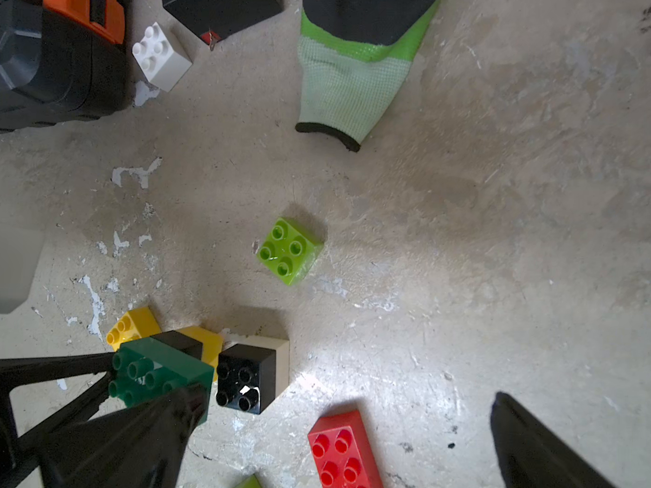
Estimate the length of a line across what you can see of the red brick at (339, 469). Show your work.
Real size ≈ 3.6 cm
Opposite edges: (319, 476), (374, 459)
Size in pixels = √((374 − 319)² + (476 − 459)²) = 58 px
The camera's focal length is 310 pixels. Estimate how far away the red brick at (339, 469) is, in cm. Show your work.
Depth = focal length × real size / size in pixels = 310 × 3.6 / 58 = 19.2 cm
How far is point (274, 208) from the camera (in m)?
0.23
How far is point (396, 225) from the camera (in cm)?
20.3
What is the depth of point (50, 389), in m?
0.32
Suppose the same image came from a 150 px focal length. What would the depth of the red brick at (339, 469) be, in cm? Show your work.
Depth = focal length × real size / size in pixels = 150 × 3.6 / 58 = 9.3 cm
